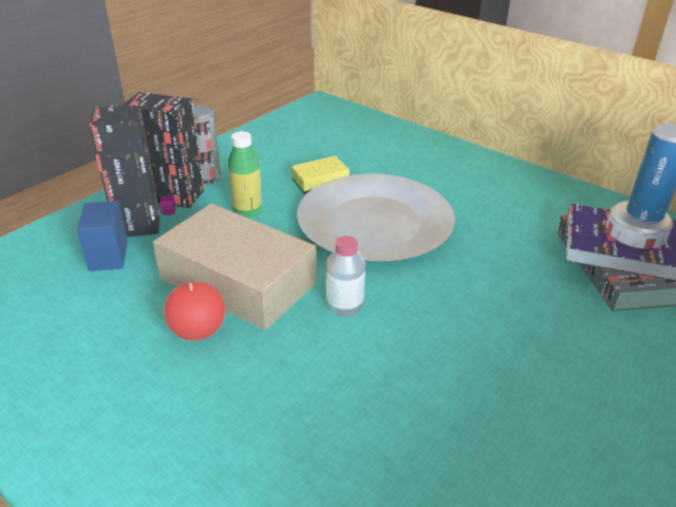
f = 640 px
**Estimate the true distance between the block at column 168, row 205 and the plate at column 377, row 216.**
0.352m

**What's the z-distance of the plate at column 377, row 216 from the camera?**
1.089m

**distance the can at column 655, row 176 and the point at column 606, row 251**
0.122m

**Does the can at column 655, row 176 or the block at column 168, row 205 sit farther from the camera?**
the block

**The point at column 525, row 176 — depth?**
1.209m

